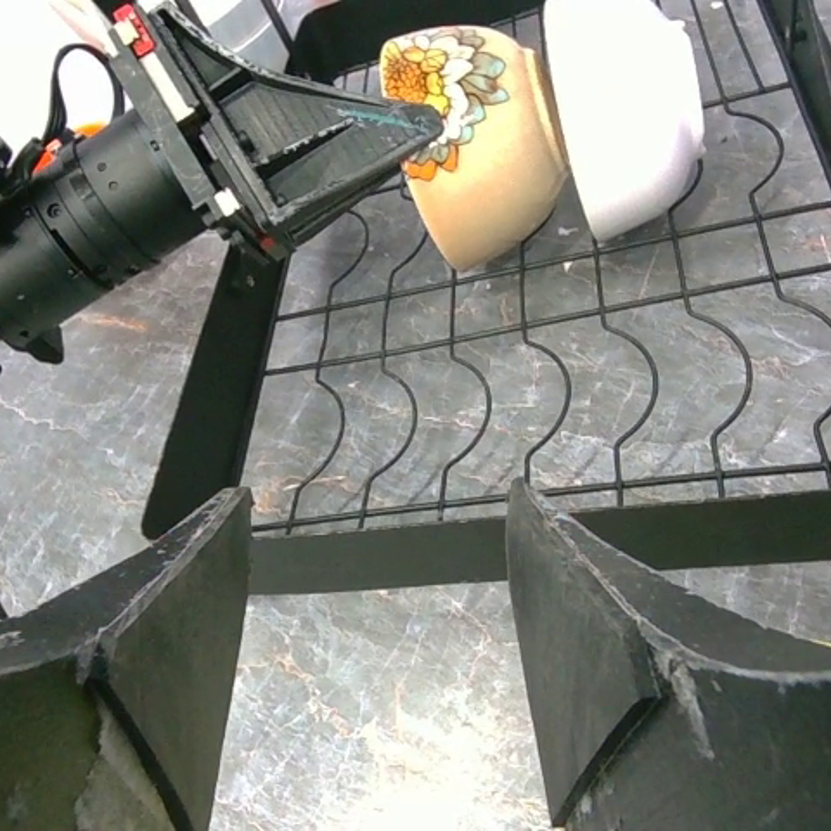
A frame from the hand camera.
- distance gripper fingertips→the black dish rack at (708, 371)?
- 0.227 m
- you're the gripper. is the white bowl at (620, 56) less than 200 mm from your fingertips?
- no
